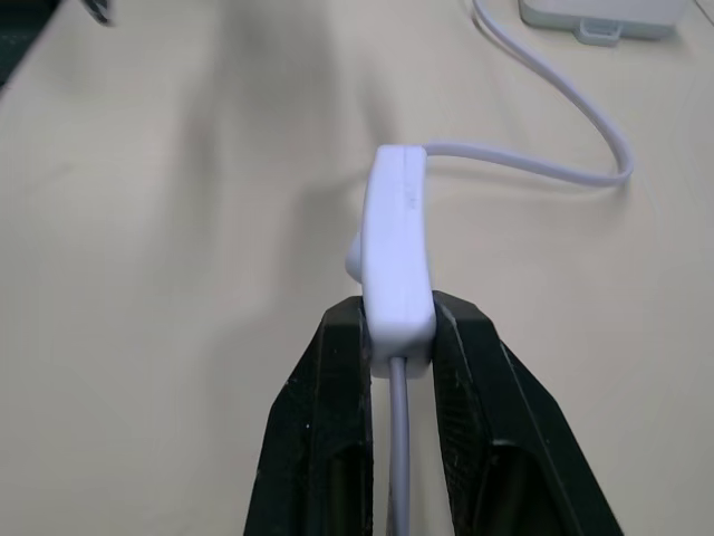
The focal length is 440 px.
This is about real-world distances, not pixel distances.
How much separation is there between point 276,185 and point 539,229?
0.112m

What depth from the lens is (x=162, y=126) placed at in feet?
0.668

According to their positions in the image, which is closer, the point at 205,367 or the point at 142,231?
the point at 205,367

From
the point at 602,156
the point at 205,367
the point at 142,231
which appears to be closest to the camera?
the point at 205,367

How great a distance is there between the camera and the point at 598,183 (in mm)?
198

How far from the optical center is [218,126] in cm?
20.5

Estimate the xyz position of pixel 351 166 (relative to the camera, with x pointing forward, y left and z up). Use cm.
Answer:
(19.7, 0.0, 4.5)

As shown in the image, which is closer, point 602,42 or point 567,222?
point 567,222

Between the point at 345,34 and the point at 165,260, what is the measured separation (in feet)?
0.560

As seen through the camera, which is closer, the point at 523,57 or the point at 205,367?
the point at 205,367

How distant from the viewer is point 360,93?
8.87 inches

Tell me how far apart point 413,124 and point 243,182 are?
3.43 inches

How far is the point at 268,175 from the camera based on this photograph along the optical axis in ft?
0.628

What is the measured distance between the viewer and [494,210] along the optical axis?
0.186 metres

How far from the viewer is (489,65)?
245 mm

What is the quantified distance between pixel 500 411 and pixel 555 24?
280 mm

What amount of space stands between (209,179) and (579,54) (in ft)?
0.736

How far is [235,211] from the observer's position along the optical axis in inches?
7.07

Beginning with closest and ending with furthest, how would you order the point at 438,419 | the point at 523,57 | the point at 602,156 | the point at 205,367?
the point at 438,419
the point at 205,367
the point at 602,156
the point at 523,57

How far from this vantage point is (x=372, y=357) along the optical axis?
0.085 meters

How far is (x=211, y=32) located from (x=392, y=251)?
21.5 centimetres

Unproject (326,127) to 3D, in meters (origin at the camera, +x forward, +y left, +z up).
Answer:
(0.210, 0.012, 0.067)

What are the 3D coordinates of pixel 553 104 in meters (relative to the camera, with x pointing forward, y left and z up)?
(0.229, -0.106, 0.086)
